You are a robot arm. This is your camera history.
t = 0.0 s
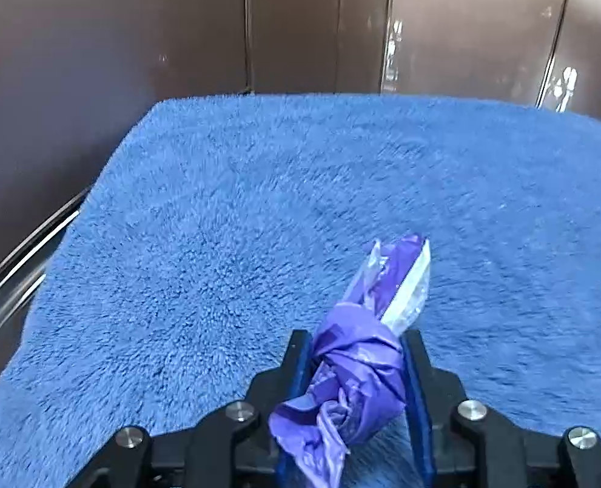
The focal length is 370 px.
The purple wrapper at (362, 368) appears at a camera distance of 0.10 m.
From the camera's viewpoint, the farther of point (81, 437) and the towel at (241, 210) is the towel at (241, 210).
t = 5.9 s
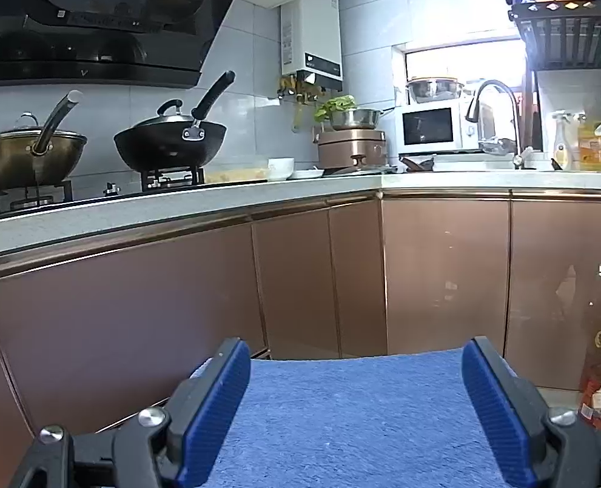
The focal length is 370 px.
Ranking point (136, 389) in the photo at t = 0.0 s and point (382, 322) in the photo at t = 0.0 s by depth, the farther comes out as point (136, 389) in the photo at t = 0.0 s.
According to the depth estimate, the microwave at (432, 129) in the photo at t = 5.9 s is 1.59 m from the camera.
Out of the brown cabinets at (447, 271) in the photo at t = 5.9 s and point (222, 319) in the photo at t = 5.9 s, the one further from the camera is the brown cabinets at (447, 271) in the photo at t = 5.9 s.
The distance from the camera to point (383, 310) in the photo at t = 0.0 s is 0.12 m.
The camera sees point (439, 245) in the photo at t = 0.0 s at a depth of 0.21 m.
